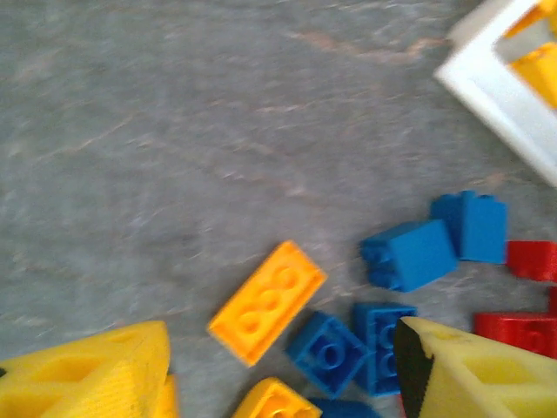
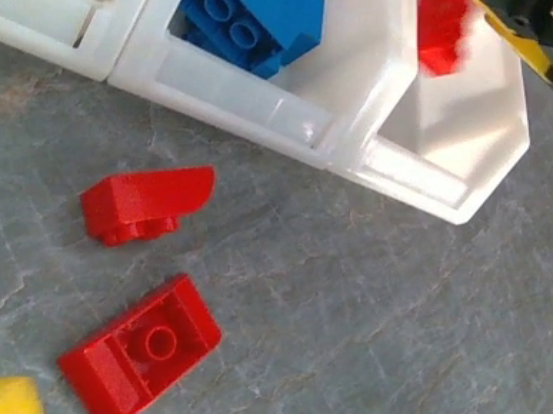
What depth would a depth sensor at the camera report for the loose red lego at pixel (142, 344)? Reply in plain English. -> The depth of the loose red lego at pixel (142, 344) is 8.5 inches.
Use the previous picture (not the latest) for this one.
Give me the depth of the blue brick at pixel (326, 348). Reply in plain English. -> Relative to the camera, the blue brick at pixel (326, 348) sits at a depth of 7.5 inches.
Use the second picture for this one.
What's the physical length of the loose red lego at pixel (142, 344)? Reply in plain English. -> Judging from the image, the loose red lego at pixel (142, 344) is about 2.3 inches long.
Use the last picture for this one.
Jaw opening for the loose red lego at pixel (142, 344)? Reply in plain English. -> A gripper closing on the loose red lego at pixel (142, 344) needs an opening of about 1.3 inches.
